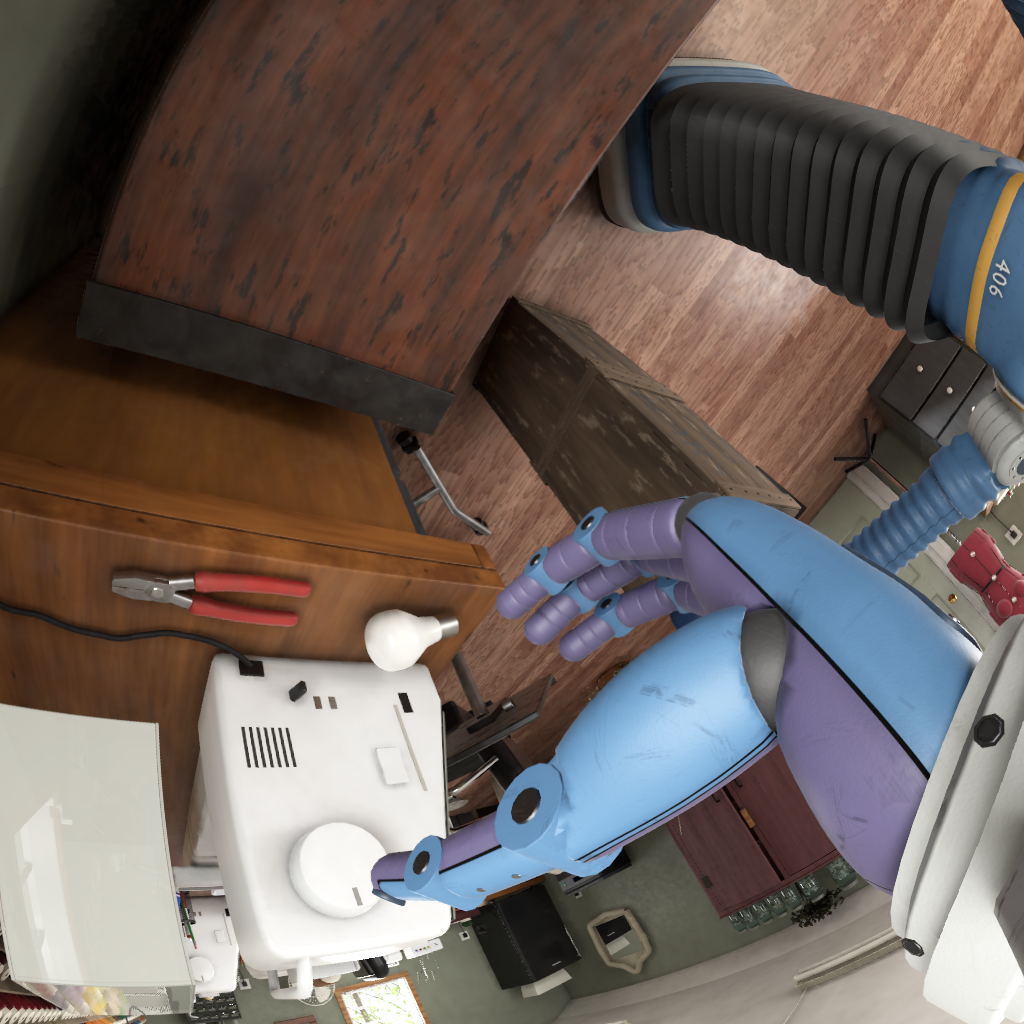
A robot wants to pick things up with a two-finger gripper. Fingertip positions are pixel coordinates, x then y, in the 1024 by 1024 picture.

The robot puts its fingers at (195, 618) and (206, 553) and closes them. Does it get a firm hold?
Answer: Yes

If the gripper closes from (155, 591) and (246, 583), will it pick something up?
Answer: No

